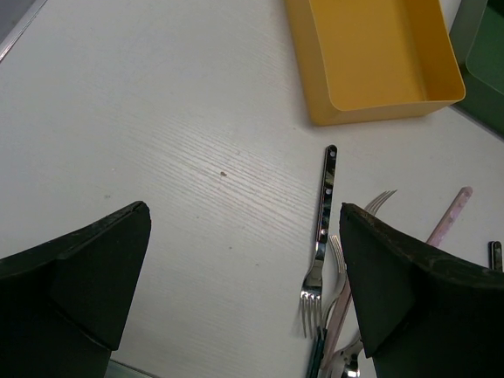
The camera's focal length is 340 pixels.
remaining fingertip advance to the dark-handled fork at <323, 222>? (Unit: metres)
Roughly 0.119 metres.
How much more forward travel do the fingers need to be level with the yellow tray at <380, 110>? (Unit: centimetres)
Something like 22.1 centimetres.
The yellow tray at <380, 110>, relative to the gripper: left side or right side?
Confirmed: right.
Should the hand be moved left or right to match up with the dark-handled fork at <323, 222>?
Right, no doubt.
